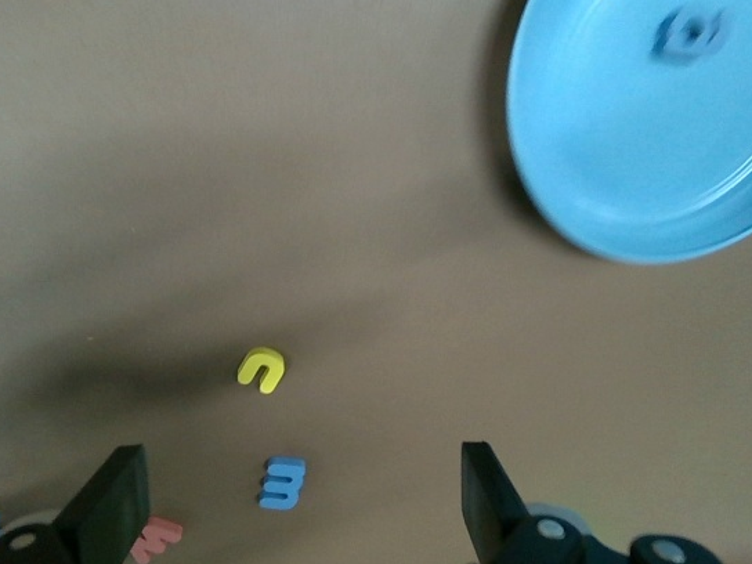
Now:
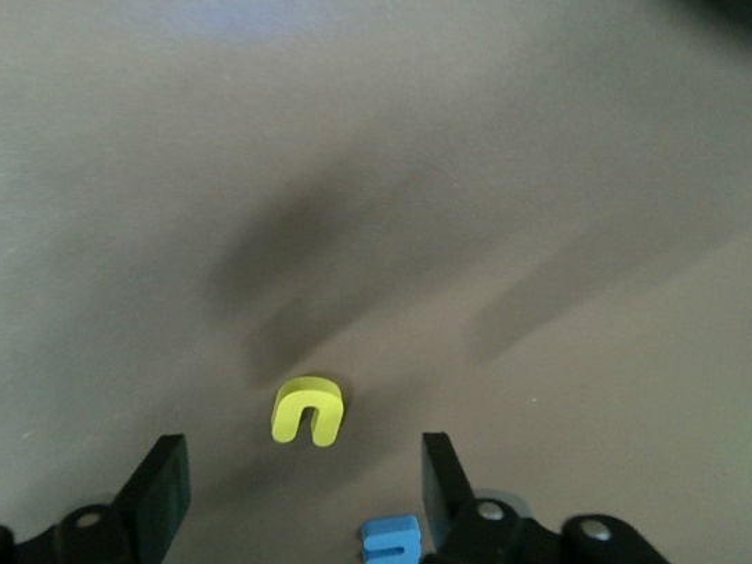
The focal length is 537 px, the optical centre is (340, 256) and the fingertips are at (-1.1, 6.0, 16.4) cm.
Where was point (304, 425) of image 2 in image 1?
[257, 376]
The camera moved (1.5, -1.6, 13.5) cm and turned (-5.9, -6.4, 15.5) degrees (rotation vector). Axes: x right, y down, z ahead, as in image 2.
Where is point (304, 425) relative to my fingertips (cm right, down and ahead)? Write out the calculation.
Same point in image 1: (257, 376)
Lens distortion: small
With the camera's turn undone = (257, 376) rotated by (5.9, 6.4, -15.5) degrees = (345, 328)
Parallax in y = 328 - 425 = -97 px
Pixels from centre = 328 - 256 = 72 px
Depth = (focal length * move down - pixels from centre * move ahead) / parallax = (537 * (-1.6) - 72 * 13.5) / (-97) = (-859.2 - 972) / (-97) = -1831.2 / (-97) = 18.9 cm
Right of the camera = (x - centre x) * depth / focal length = (304 - 340) * 18.9 / 537 = -1.3 cm
Down from the camera = (y - centre y) * depth / focal length = (425 - 256) * 18.9 / 537 = 5.9 cm
From the fingertips = (right, down, depth) - fingertips = (-1.3, 5.9, 18.9) - (-1.1, 6.0, 16.4) = (-0.2, -0.1, 2.5) cm
Would the fingertips close on that exact spot? no
